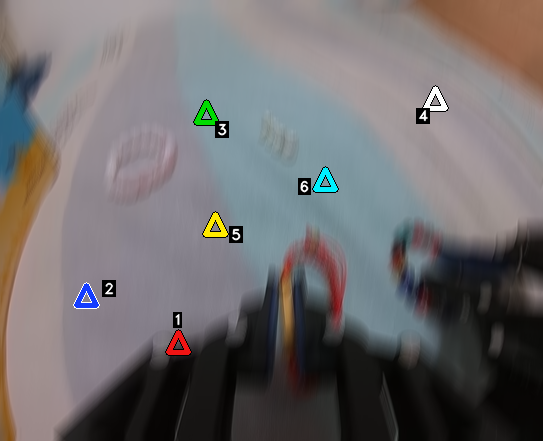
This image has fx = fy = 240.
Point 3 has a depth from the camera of 22.6 centimetres.
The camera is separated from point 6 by 17.2 centimetres.
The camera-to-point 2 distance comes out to 12.2 centimetres.
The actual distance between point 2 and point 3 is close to 20.0 centimetres.
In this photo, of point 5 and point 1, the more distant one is point 5.
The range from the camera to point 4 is 26.0 centimetres.
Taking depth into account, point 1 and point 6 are 14.4 centimetres apart.
